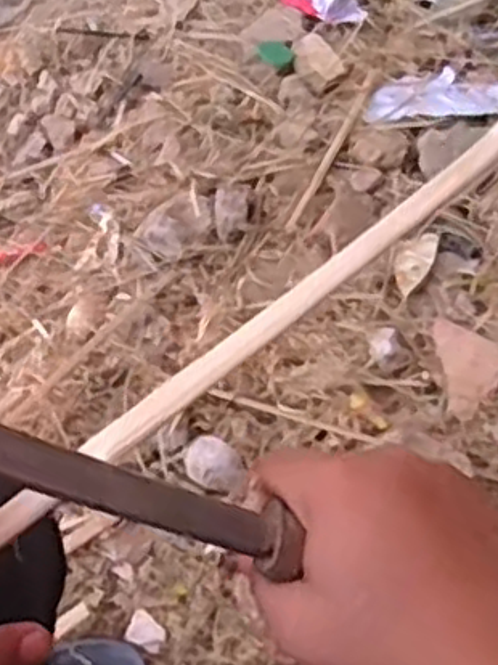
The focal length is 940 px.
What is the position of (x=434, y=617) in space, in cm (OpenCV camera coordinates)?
(6.4, 9.8, 33.7)

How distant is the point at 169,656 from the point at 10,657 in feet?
1.43

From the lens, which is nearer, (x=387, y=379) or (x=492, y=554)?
(x=492, y=554)

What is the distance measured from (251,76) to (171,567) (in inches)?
23.57

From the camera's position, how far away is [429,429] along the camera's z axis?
0.88 metres

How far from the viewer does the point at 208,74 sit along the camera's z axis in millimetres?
1128

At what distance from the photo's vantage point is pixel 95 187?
103.5 centimetres

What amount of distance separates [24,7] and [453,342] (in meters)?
0.73

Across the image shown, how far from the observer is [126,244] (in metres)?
0.99

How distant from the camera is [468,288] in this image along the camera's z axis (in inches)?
36.96

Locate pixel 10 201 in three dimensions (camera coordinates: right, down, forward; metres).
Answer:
(-0.269, -0.148, 1.039)

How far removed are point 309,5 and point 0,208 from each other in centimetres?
46.2

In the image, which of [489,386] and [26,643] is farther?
[489,386]

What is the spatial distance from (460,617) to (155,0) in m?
1.05

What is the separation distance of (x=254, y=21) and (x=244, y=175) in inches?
10.18

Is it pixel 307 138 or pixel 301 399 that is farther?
pixel 307 138

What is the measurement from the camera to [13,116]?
1104mm

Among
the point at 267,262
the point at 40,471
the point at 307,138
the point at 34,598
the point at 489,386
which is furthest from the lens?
the point at 307,138

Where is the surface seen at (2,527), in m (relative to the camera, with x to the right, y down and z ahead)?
(-0.099, 0.078, 0.381)

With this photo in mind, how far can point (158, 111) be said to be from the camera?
1.09 metres

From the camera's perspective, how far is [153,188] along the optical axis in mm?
1023

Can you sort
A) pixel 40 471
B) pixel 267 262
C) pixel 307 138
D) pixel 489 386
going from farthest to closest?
pixel 307 138
pixel 267 262
pixel 489 386
pixel 40 471

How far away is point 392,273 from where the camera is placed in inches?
37.51
